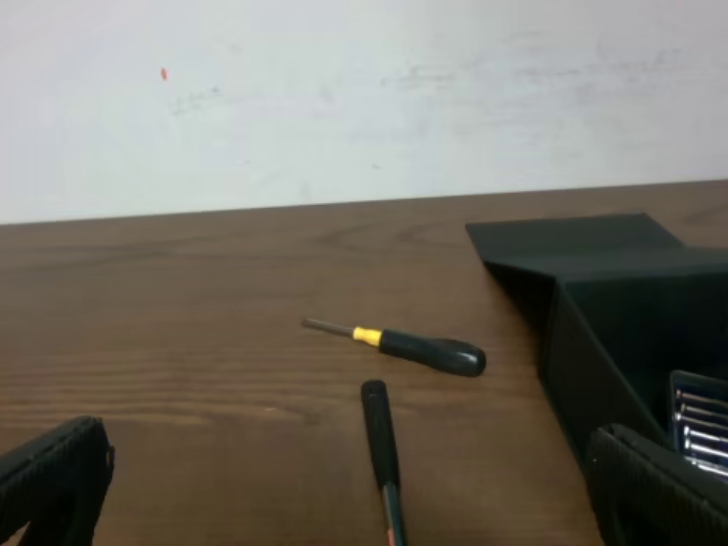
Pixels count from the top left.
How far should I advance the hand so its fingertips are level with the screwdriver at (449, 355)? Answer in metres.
Something like 0.214 m.
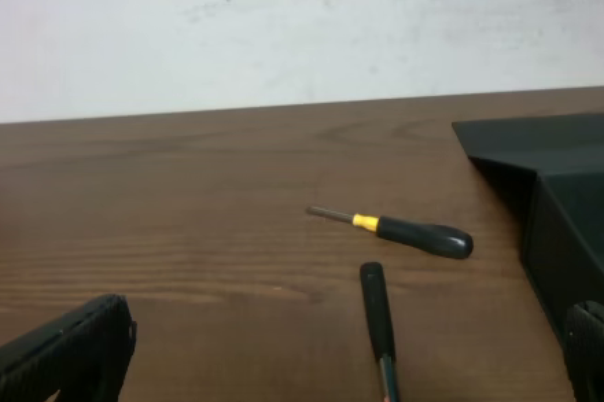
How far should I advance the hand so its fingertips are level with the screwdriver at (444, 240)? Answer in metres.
Something like 0.213 m.
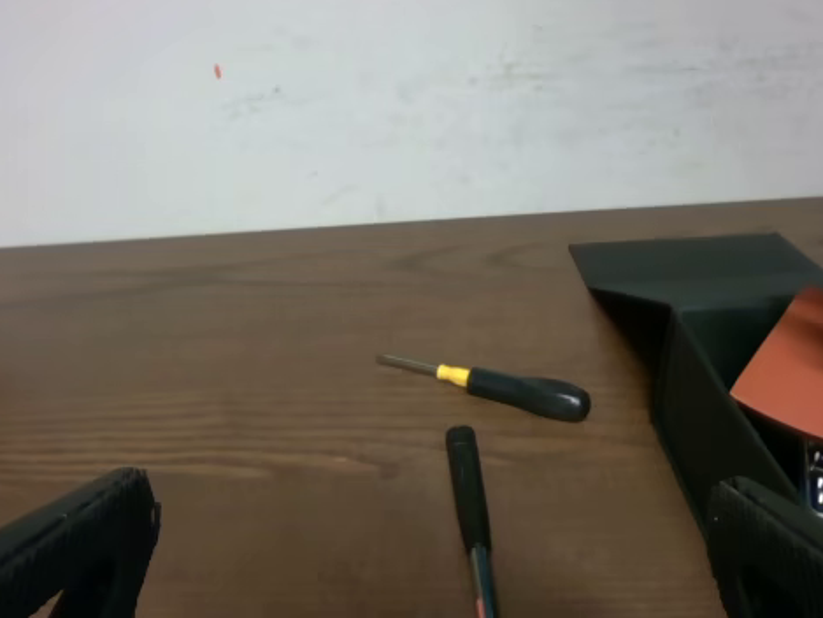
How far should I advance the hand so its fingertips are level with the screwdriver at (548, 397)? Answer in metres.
Something like 0.214 m.
